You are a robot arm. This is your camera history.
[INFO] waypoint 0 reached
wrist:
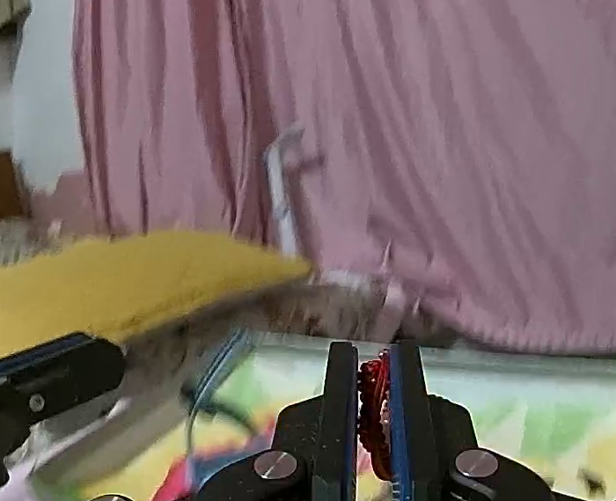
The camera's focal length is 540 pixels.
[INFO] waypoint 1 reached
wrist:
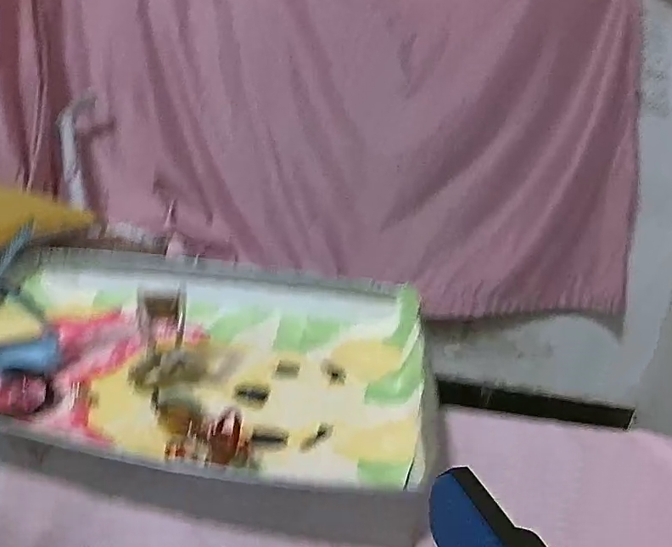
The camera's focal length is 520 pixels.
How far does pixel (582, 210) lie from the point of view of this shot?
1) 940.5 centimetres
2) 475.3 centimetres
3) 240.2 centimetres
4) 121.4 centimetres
4
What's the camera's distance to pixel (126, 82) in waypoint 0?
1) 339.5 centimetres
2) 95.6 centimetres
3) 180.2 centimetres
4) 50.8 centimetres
3
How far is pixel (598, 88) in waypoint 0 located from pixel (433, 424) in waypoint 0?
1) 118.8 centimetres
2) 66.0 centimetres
1
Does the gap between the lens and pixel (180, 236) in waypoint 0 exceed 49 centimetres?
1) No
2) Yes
2
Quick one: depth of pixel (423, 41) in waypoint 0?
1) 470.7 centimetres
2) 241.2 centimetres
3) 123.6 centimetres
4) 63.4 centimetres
3
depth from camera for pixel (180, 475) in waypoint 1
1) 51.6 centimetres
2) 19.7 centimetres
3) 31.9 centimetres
2
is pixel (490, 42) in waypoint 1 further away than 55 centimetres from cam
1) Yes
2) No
1
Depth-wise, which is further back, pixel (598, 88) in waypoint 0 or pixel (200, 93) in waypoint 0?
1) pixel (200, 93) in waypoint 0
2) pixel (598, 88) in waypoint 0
1
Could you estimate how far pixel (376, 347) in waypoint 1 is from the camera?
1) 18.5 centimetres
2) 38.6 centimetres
2
